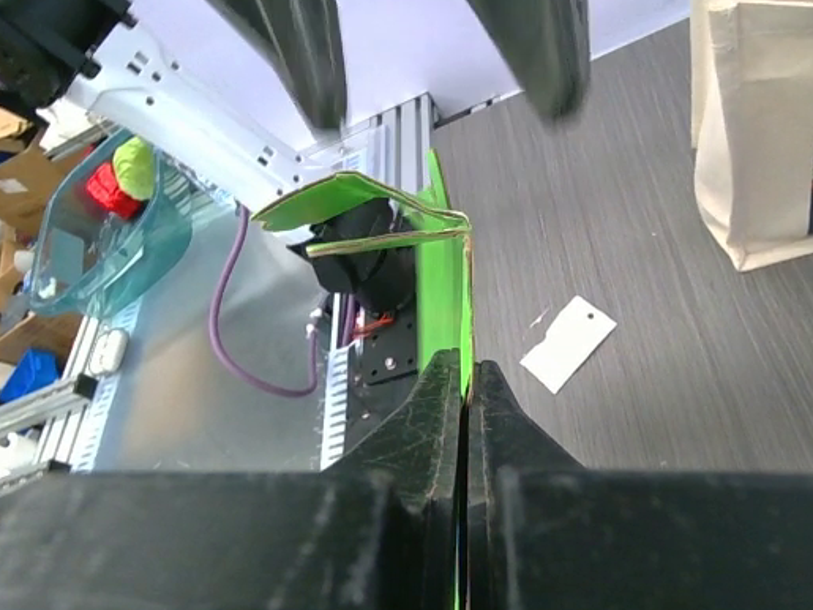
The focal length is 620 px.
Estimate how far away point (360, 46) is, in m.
0.762
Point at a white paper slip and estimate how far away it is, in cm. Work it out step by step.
Pixel: (581, 327)
Opposite edges: (537, 376), (597, 309)
Size in pixels = √((597 - 537)² + (376 - 309)²) = 90 px
Actual size ≈ 7.6 cm
Depth = focal length × actual size / size in pixels = 620 × 7.6 / 90 = 52.4 cm
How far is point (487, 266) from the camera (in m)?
0.611
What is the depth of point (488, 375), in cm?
12.5
